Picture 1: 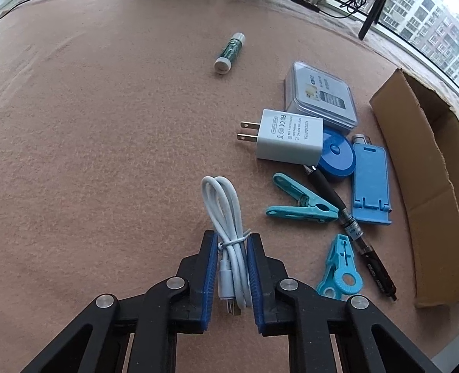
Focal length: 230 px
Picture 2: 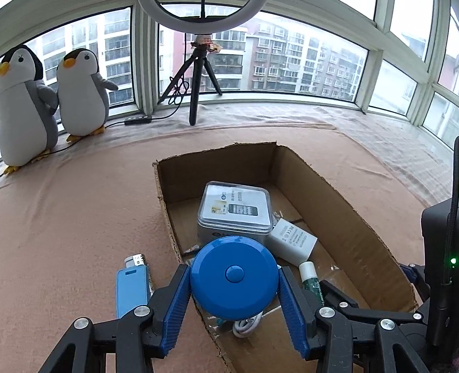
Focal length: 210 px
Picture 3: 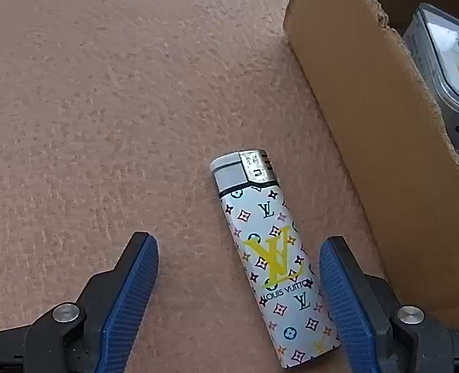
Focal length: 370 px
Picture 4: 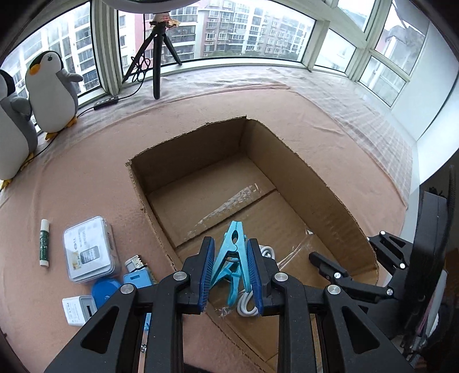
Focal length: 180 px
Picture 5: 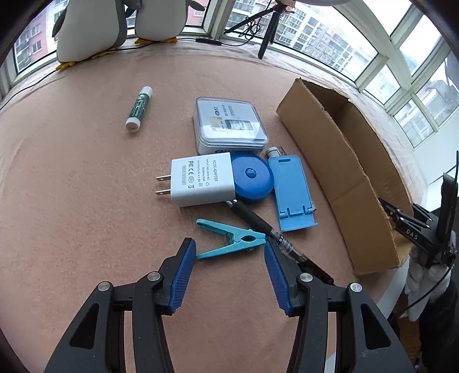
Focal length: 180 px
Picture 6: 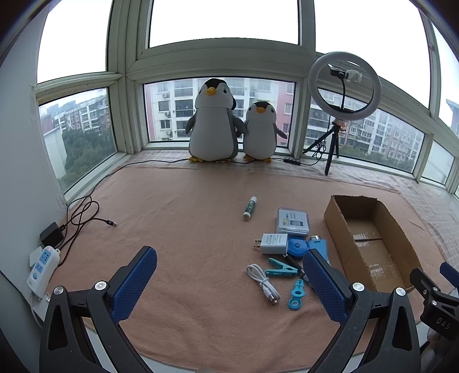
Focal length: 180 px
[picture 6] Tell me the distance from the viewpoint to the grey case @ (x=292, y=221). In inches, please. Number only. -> 13.7
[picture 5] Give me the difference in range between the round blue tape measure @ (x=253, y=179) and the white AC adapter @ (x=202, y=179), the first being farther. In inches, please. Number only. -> 1.2
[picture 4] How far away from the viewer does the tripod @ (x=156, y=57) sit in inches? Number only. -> 10.9
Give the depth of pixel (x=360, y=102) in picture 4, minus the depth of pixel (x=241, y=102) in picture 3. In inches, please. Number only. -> 18.0
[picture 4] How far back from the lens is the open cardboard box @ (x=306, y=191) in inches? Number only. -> 8.0
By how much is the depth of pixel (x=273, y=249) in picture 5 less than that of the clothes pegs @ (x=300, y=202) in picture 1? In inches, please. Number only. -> 2.4
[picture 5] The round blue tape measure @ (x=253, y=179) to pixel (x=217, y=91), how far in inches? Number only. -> 6.2
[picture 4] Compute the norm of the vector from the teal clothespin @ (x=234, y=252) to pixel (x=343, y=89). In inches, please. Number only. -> 40.1
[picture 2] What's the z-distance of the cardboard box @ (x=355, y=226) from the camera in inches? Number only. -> 7.5
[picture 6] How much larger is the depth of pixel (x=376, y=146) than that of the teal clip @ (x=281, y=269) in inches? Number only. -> 15.1
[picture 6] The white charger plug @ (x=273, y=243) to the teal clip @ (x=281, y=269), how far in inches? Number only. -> 2.0
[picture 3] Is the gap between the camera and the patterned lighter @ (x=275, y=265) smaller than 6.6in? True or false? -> True.
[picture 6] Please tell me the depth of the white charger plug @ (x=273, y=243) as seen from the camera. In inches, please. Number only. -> 11.7
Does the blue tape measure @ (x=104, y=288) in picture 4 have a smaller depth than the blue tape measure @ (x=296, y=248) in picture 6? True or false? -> True.
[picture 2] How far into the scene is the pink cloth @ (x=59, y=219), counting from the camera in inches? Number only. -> 9.1
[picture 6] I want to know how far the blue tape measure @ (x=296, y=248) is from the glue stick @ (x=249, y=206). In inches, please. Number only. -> 5.7
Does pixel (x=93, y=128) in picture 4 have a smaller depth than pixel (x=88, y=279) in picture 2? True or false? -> False.
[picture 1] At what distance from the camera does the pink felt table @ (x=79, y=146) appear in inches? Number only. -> 5.7
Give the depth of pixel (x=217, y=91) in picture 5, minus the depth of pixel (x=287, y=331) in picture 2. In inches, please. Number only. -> 3.0
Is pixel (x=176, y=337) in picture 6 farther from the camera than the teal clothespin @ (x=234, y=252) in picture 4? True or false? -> True.
